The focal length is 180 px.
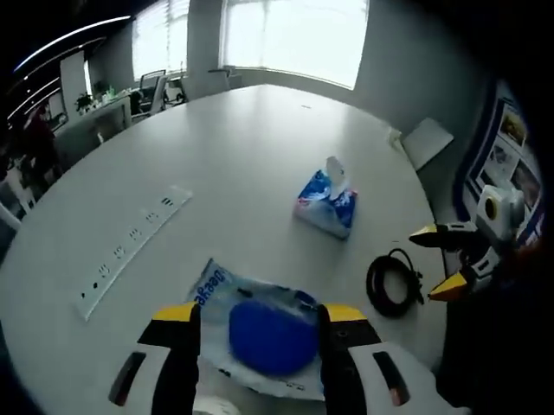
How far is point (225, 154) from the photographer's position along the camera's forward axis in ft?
1.397

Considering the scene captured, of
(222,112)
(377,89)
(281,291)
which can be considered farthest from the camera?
(377,89)

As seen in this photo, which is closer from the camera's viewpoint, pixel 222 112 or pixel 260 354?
pixel 260 354

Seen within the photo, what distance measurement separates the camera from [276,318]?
197mm

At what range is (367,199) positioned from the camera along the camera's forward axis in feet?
1.163

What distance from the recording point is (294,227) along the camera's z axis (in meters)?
0.298

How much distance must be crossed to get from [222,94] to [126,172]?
76.6cm

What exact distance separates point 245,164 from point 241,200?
11.3 centimetres

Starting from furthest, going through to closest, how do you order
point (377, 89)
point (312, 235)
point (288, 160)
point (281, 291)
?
point (377, 89), point (288, 160), point (312, 235), point (281, 291)

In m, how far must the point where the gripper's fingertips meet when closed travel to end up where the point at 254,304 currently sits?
0.099

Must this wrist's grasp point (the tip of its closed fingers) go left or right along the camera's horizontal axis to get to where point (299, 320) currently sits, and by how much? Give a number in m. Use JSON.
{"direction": "right", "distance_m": 0.041}

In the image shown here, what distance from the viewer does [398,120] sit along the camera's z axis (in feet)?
4.531

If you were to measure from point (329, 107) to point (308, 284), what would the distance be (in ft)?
3.091

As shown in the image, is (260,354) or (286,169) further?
(286,169)

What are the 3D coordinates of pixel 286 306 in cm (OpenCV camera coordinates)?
(2.2, 10.7, 20.8)

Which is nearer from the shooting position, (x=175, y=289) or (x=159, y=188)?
(x=175, y=289)

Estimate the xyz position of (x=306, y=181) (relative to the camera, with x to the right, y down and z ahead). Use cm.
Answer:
(8.1, -8.0, 37.5)

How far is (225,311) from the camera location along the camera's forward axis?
0.198 m

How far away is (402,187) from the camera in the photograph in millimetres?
406

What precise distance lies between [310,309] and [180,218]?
0.254 metres

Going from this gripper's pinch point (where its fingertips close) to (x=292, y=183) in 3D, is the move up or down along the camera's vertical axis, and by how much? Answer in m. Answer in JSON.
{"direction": "up", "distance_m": 0.123}

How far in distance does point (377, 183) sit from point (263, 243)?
1.088 ft

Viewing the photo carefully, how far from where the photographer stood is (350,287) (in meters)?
0.236

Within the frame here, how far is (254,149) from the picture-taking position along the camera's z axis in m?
0.445

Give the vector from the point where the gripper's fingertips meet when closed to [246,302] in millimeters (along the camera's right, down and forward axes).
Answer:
(-24, 51, 83)

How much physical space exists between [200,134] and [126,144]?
0.321m

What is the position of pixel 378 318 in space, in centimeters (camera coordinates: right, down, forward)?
(16.2, 14.5, 20.4)
